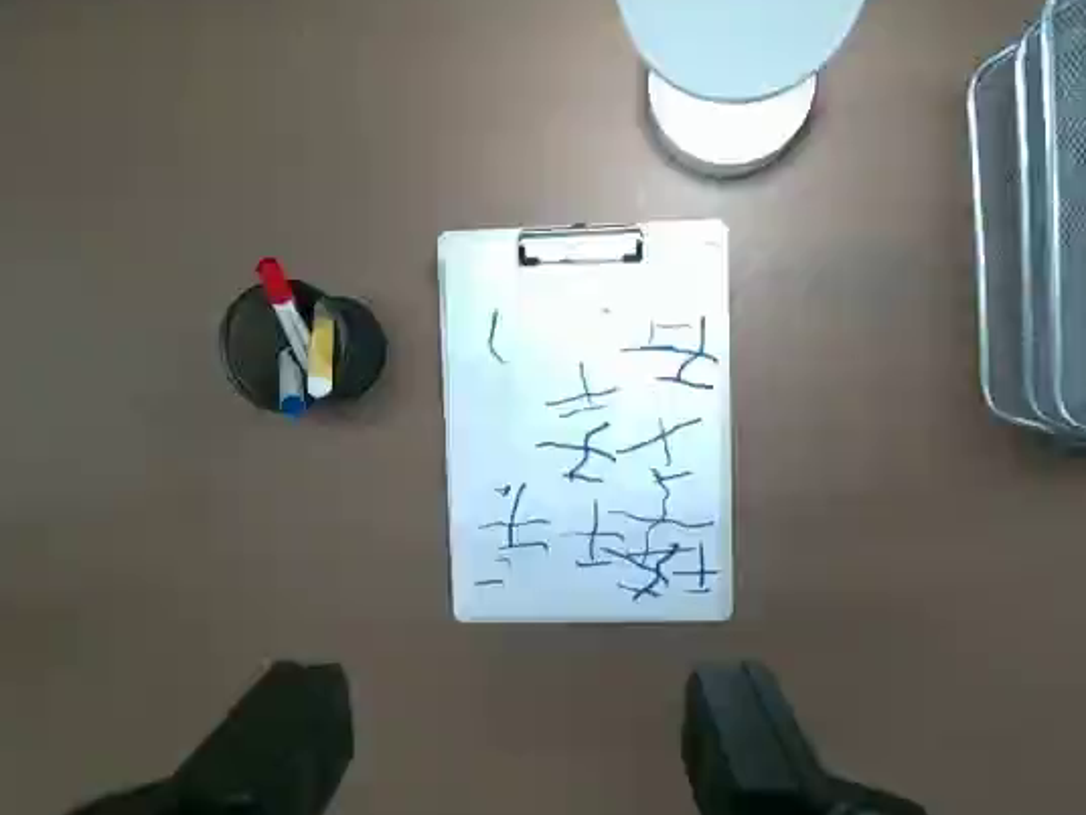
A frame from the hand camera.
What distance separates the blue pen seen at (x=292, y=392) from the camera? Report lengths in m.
Maybe 0.506 m.
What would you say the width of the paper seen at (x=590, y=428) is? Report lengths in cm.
22.0 cm, roughly.
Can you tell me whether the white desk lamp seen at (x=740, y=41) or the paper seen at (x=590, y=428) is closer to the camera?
Should be the white desk lamp.
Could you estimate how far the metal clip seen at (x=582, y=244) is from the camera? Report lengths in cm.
I'd say 59.6 cm.
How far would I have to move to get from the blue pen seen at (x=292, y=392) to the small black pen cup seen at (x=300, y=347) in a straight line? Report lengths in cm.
Estimated: 4.2 cm.
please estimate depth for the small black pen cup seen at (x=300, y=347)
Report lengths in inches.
I'd estimate 21.0 in.
